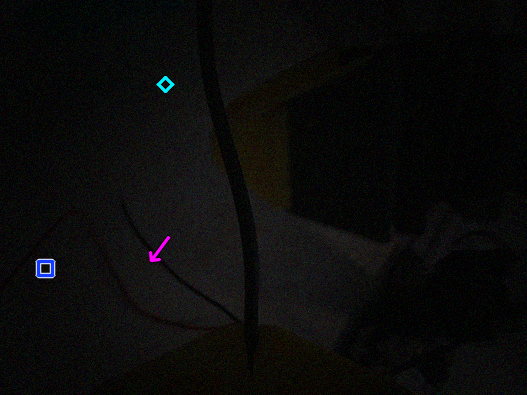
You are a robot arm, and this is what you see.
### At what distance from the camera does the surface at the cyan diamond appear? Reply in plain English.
437 millimeters from the camera.

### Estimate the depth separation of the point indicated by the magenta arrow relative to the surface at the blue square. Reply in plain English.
Around 51 millimeters deeper.

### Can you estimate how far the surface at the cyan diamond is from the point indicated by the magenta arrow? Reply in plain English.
roughly 194 millimeters

